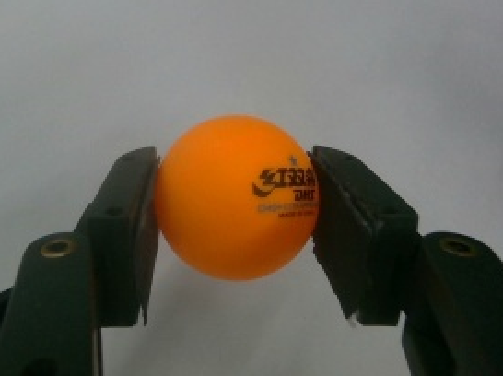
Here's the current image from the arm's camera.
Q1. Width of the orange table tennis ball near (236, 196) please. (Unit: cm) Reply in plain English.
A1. Measured across, the orange table tennis ball near (236, 196) comes to 3.2 centimeters.

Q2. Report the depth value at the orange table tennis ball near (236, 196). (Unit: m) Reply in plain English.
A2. In camera coordinates, the orange table tennis ball near (236, 196) has a depth of 0.070 meters.

